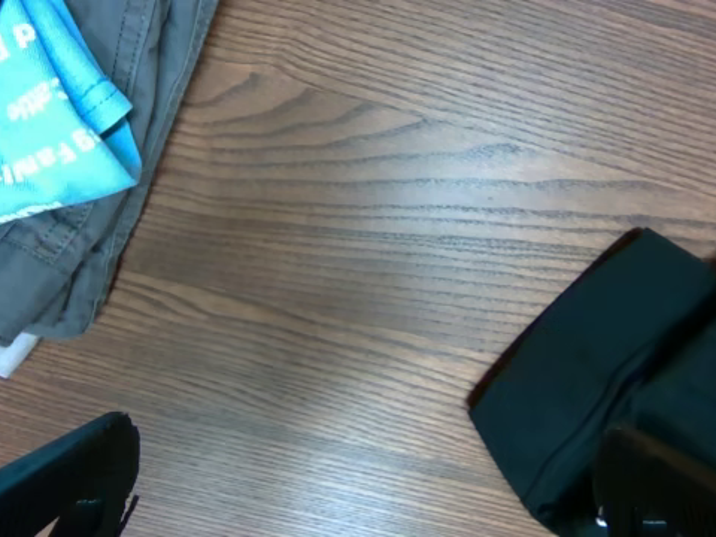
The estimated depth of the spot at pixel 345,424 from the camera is 11.3 inches.
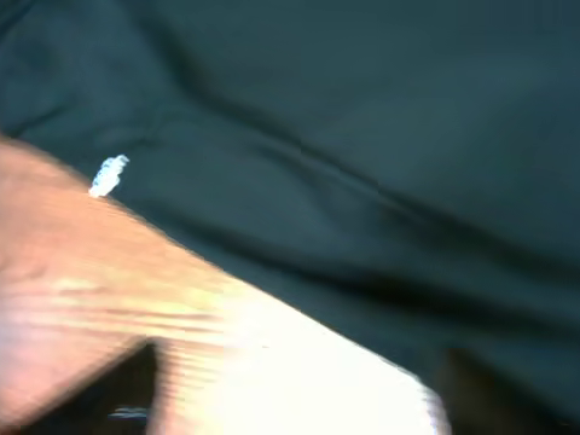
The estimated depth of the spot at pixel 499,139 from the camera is 9.1 inches.
